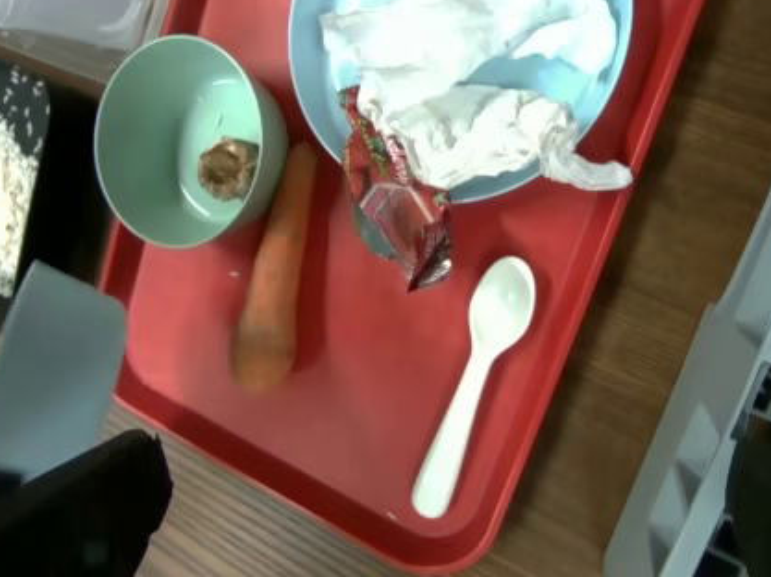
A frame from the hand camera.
- Would you say the carrot at pixel x=267, y=330 is left or right of the gripper?
- Left.
- Looking at the image, how far left or right of the fingertips is the red tray at pixel x=328, y=439?
- Left by 0.072 m.
- Which way is the red wrapper at pixel x=402, y=217 from the fingertips, left or right, and how far?
- Left by 0.022 m.
- What's the tool-frame vertical offset between the gripper's line and the white tissue at pixel x=496, y=0?
- Up by 0.058 m.
